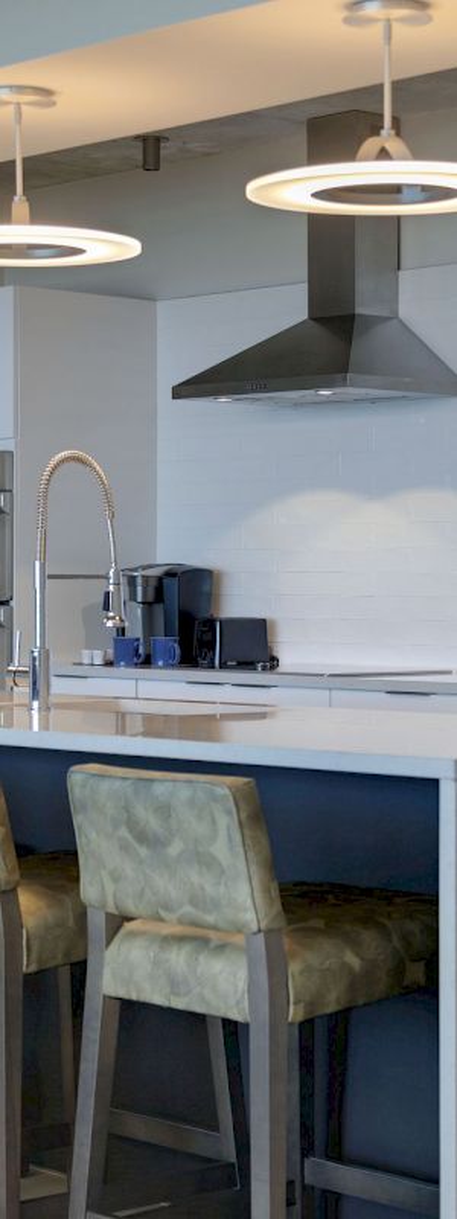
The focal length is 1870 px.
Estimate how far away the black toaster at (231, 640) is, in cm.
694.5
